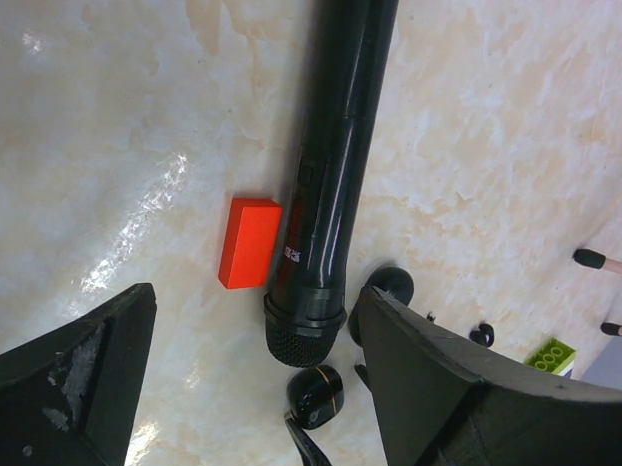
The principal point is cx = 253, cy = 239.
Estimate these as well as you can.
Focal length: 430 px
**Identify the long black microphone and give its position relative to the camera as x, y, z in millimetres, using the axes x forward, y left, z up.**
(218, -40, 35)

